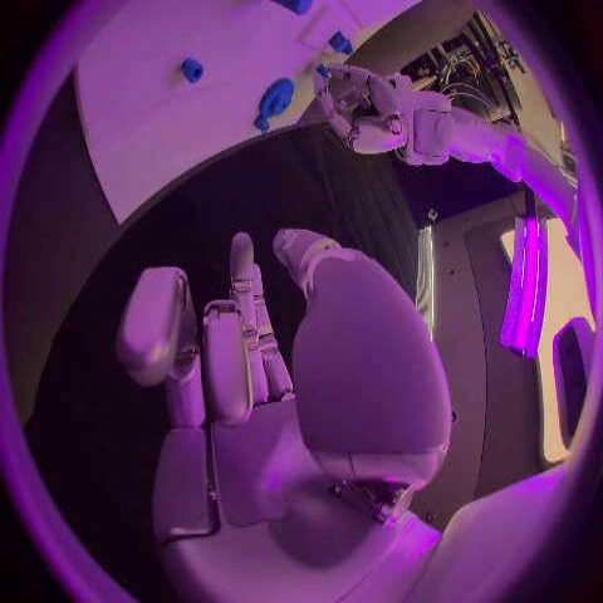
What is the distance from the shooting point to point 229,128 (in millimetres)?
177

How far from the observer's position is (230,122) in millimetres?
167

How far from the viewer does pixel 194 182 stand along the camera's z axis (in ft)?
0.666

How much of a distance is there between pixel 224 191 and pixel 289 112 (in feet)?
0.610

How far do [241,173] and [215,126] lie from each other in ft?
0.364

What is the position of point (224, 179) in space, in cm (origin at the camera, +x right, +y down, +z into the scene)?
(-12.3, -16.2, 23.8)

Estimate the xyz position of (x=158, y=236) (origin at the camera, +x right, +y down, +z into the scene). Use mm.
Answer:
(-190, -70, 178)

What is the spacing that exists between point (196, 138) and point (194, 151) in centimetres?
1.8

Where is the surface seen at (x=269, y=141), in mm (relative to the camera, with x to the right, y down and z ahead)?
(-62, -275, 300)

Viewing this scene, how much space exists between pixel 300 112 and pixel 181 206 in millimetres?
300

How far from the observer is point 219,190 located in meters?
0.235

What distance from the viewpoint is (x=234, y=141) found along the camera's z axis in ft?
0.699

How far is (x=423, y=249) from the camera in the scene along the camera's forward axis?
2309 mm

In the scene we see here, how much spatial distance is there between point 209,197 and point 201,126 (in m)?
0.100

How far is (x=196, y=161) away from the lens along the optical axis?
0.179 metres

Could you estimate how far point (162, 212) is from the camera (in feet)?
0.576

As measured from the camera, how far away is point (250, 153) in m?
0.269
